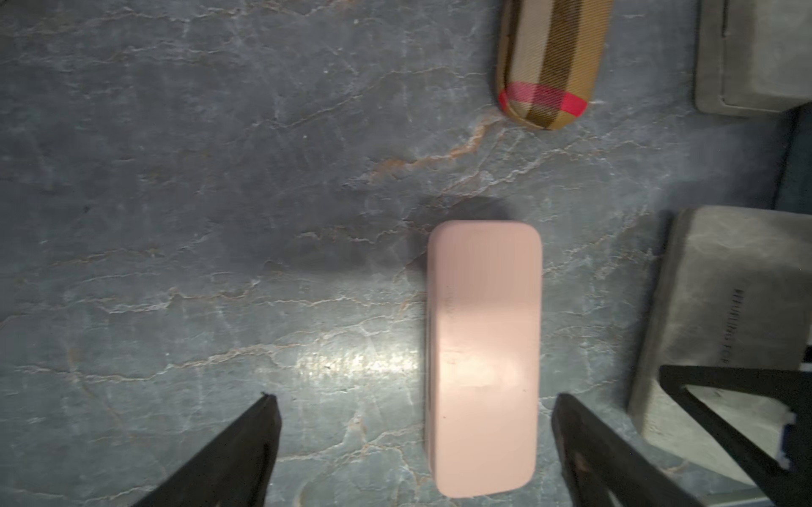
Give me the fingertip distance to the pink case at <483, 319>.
8.7 cm.
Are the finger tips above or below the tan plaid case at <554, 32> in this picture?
Below.
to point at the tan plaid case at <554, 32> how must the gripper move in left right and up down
Right by 8.1 cm, then up by 11.8 cm.
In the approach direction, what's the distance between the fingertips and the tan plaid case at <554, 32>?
13.0 cm.
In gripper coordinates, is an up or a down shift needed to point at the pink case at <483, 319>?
Down.
